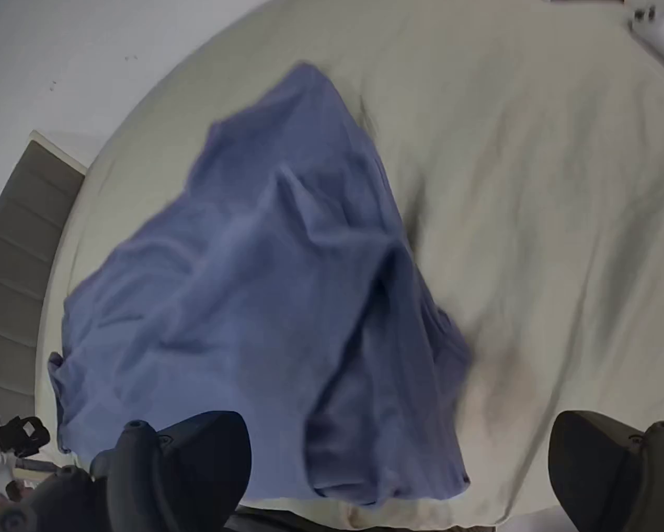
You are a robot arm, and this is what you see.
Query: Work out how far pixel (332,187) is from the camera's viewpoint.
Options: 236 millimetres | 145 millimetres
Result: 236 millimetres
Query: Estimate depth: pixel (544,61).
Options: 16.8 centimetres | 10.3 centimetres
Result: 16.8 centimetres
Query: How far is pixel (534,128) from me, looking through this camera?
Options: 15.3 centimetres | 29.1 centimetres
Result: 15.3 centimetres
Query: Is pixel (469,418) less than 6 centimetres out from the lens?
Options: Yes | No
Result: No
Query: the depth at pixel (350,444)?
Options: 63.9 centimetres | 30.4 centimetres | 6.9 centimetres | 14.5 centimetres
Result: 14.5 centimetres
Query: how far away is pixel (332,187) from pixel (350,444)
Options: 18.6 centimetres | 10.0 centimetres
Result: 18.6 centimetres
